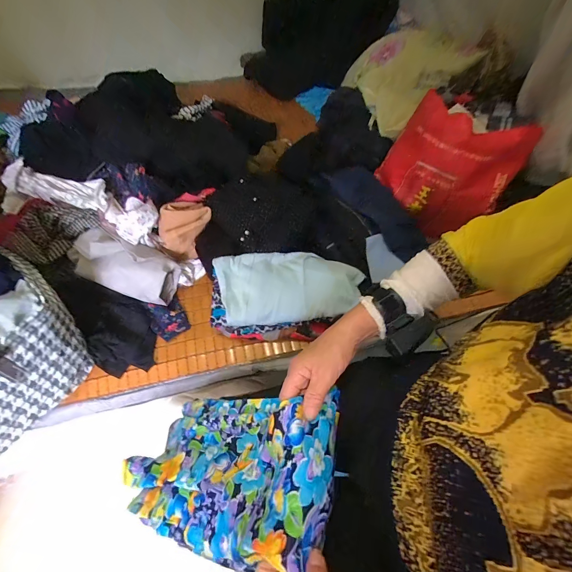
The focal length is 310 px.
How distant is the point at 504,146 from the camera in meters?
0.647

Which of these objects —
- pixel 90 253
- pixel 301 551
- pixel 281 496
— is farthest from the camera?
pixel 90 253

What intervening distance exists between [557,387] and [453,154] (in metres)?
0.556

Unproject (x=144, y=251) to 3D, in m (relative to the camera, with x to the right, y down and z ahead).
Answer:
(-0.292, -0.071, 0.630)

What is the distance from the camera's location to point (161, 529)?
0.431 meters

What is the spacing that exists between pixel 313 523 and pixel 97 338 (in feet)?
1.709

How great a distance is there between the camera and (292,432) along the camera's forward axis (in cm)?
37.2

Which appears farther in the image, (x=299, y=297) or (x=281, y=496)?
(x=299, y=297)

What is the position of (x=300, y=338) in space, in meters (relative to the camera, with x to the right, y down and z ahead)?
(0.031, 0.110, 0.641)

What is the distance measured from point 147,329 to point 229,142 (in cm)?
75.1

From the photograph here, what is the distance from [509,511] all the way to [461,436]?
54mm

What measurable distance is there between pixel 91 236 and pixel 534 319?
0.745 metres

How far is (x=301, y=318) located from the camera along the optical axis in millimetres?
592

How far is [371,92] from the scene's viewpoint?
2.855 feet

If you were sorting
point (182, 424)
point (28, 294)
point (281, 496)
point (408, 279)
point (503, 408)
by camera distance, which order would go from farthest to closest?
point (182, 424) > point (28, 294) > point (408, 279) > point (281, 496) > point (503, 408)

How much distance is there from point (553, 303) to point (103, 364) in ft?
2.287

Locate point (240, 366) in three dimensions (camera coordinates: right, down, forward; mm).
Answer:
(-94, 167, 630)

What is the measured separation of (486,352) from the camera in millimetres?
266

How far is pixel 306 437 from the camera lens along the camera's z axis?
37.0 cm

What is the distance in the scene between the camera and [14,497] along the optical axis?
0.922 m

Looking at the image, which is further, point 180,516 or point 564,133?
point 564,133

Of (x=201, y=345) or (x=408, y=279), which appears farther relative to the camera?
(x=201, y=345)

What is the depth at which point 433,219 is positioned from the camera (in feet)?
2.534
